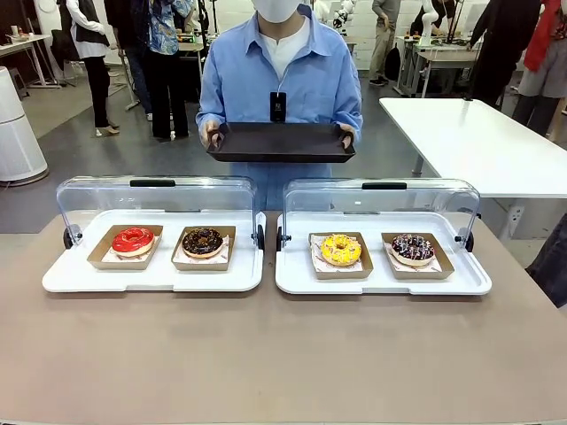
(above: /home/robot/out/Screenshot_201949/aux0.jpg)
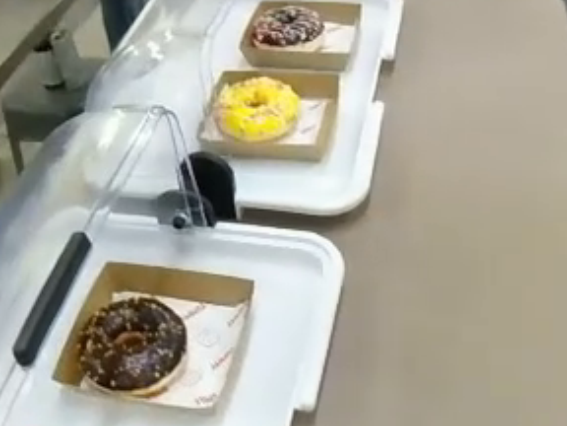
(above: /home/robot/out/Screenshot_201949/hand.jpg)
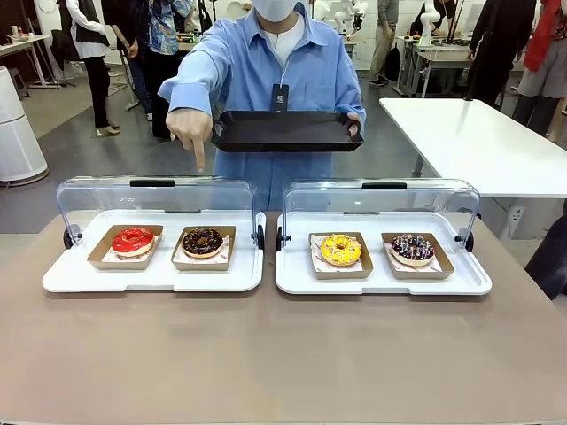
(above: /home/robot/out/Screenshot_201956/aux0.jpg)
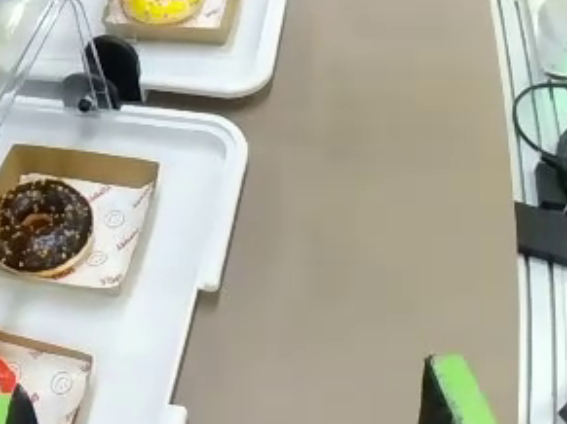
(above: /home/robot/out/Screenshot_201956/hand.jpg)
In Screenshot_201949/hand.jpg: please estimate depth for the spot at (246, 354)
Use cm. 58.4
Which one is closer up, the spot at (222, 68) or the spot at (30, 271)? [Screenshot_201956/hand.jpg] spot at (30, 271)
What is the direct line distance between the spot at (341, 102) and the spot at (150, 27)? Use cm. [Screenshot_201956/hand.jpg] 21.7
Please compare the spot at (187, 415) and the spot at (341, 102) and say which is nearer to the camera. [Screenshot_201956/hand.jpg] spot at (187, 415)
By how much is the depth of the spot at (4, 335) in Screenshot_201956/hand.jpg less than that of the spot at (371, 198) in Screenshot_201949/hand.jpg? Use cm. 24.3
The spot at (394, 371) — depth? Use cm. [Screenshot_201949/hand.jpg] 58.8
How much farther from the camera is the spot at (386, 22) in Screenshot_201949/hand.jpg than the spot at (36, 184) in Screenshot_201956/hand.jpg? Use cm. 39.4
